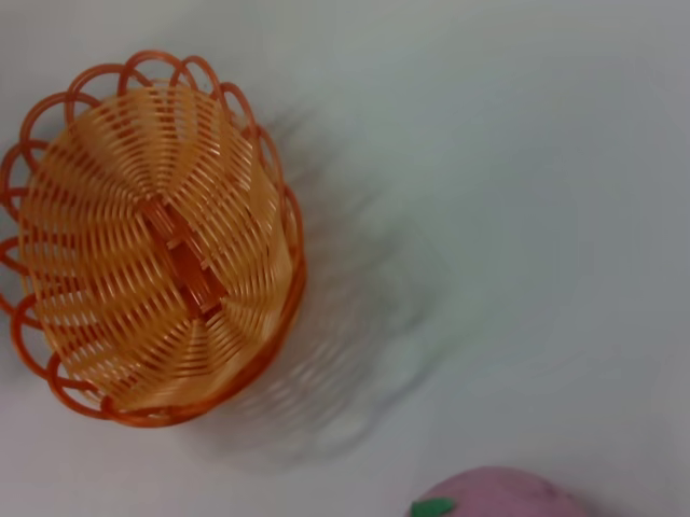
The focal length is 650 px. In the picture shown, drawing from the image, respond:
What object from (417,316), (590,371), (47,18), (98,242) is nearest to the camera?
(590,371)

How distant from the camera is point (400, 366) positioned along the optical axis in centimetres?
24.7

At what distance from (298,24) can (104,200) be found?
0.139 meters

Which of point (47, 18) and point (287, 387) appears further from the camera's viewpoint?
point (47, 18)

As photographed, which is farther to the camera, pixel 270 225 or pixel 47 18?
pixel 47 18

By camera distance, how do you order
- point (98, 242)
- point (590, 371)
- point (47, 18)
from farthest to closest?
point (47, 18), point (98, 242), point (590, 371)

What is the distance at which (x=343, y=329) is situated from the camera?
26.1 cm

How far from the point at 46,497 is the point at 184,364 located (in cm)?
7.9

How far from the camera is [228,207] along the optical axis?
0.291 meters

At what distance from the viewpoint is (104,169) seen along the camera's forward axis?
0.317 metres

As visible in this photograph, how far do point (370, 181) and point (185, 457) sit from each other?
138mm

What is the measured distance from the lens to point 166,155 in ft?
1.031

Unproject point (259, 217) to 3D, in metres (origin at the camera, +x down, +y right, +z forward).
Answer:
(-0.018, -0.039, 0.277)

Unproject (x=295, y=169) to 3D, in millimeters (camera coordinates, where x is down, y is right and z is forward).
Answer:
(-43, -26, 307)

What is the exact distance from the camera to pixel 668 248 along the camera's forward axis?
23.8 cm

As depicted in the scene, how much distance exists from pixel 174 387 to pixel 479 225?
5.31 inches

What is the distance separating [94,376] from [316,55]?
0.191 m

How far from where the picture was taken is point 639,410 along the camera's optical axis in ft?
0.707

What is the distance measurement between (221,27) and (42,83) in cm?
11.7

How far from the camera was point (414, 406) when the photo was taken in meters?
0.238

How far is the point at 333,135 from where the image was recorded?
0.310m

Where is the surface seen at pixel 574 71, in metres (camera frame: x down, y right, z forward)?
(-0.082, 0.096, 0.286)

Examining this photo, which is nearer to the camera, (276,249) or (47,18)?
(276,249)
